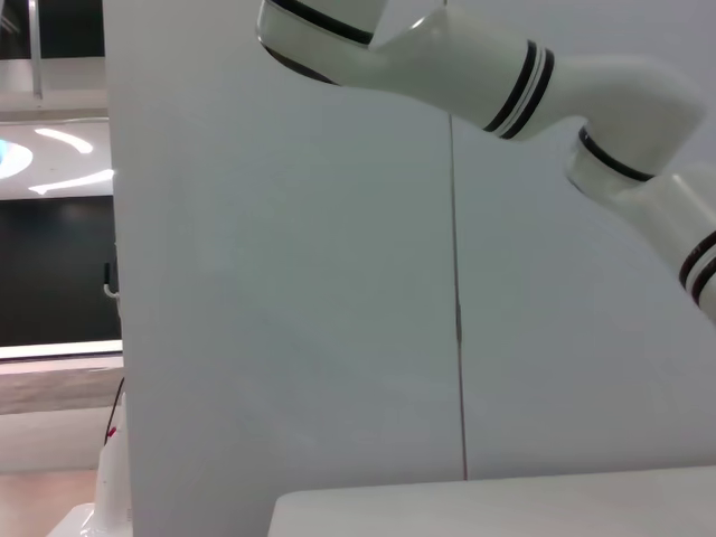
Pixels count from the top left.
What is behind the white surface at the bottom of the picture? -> A pale grey-white panel with a thin vertical seam is behind it.
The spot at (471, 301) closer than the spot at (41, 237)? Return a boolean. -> True
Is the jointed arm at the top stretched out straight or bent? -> It is bent at its joints, zigzagging across the view.
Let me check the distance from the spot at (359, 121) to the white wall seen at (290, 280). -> 7.5 inches
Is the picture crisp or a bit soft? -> A bit soft and grainy
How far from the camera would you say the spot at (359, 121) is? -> 29.3 inches
